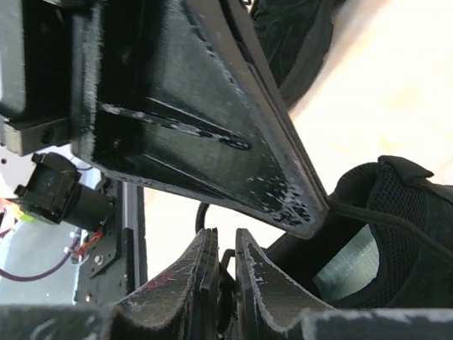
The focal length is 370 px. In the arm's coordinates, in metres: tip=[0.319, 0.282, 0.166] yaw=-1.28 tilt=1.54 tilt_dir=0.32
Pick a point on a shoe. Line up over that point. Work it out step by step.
Shoe: at (295, 2)
Where the gripper would land: (224, 236)
Offset right in the picture ~ 0.022 m
Offset up in the picture ~ 0.295 m
Picture right, in the arm's axes = (cos(yaw), sin(yaw)) = (cos(-1.28), sin(-1.28)) = (0.287, -0.958)
Picture up, in the arm's axes = (-sin(yaw), cos(yaw)) = (0.958, 0.287)
Move = offset right * picture right + offset up * picture up = 0.022 * (0.287, -0.958) + 0.295 * (0.958, 0.287) = (0.289, 0.064) m
Goal = tip + move = (0.319, 0.282) + (0.289, 0.064) = (0.608, 0.346) m
Length of the move = sqrt(0.289**2 + 0.064**2) = 0.296 m
Lined up already (within 0.02 m)? 0.296 >= 0.02, so no
